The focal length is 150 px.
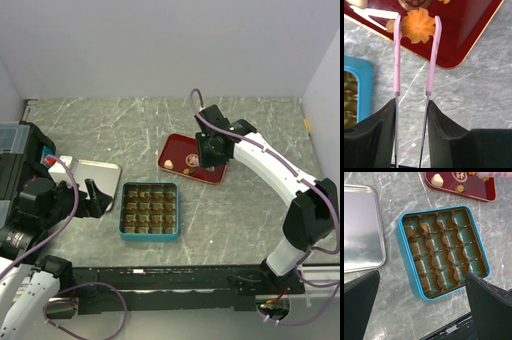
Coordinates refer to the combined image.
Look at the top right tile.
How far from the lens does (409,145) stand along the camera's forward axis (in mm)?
354

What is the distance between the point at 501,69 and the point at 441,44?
12.0 cm

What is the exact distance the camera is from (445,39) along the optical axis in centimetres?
26.2

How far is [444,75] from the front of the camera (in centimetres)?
28.9

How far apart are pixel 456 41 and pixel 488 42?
2.19 inches

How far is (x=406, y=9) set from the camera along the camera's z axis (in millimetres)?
241

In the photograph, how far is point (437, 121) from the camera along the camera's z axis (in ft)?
0.293

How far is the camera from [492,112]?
1.058 feet

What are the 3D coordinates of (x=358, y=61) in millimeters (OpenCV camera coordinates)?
(-122, -40, 259)

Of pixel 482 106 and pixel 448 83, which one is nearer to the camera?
pixel 448 83

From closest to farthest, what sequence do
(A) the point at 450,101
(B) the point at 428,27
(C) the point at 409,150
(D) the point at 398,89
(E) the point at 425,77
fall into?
(D) the point at 398,89
(B) the point at 428,27
(E) the point at 425,77
(A) the point at 450,101
(C) the point at 409,150

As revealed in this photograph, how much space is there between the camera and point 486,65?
0.283 m

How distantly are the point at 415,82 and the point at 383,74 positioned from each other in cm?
6.3

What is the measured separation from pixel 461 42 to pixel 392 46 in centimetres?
12.0

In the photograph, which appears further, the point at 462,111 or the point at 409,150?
the point at 409,150

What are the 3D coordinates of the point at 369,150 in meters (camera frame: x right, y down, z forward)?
(-0.025, 0.029, 0.064)

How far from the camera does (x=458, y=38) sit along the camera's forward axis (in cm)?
26.2
